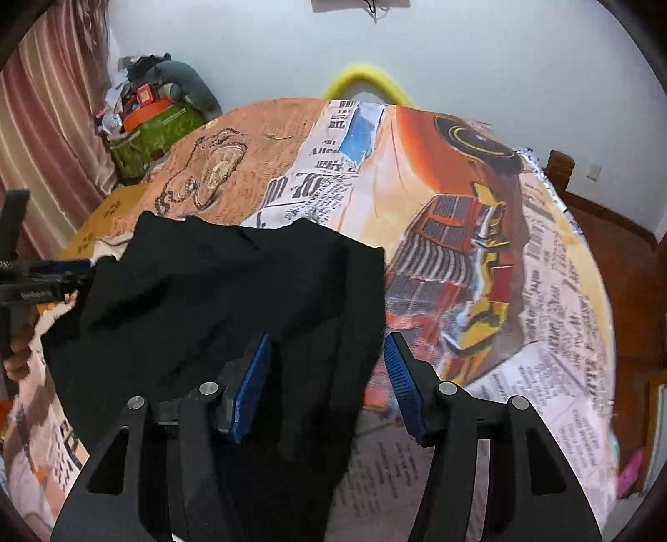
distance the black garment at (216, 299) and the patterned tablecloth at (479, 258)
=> 0.201 m.
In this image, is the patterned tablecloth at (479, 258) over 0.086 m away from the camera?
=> Yep.
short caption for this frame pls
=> Black cloth on a newsprint-patterned cover
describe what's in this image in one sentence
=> A gripper with blue-padded fingers is over a black cloth lying on a surface covered in a newspaper-style print, with a white wall and a striped curtain behind.
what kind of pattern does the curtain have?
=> It has vertical stripes in reddish and beige tones.
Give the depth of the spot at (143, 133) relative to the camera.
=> 0.937 m.
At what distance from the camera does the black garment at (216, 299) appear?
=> 0.159 m.
